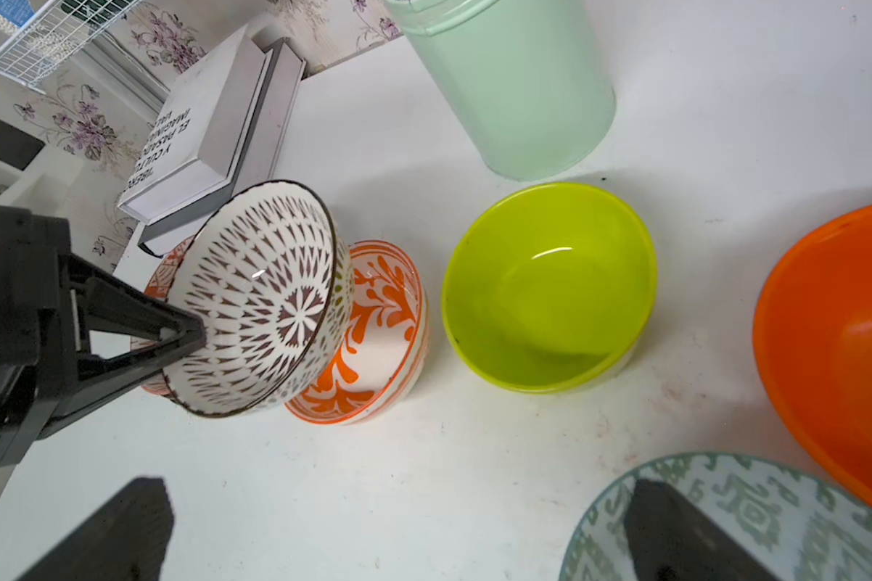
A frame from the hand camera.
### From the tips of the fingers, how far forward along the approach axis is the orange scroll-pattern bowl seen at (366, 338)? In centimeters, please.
21.6

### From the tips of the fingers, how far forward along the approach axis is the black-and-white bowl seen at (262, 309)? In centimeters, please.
17.4

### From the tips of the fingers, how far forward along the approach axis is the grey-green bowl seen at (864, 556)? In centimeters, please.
3.2

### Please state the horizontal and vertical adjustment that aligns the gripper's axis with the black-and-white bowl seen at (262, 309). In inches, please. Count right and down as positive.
-3.0, 3.2

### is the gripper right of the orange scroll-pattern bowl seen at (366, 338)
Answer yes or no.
yes

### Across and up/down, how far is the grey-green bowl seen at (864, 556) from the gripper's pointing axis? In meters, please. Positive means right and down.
0.148, 0.066

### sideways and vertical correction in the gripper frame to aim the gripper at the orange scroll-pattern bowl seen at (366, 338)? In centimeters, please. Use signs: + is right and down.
-1.7, 13.3

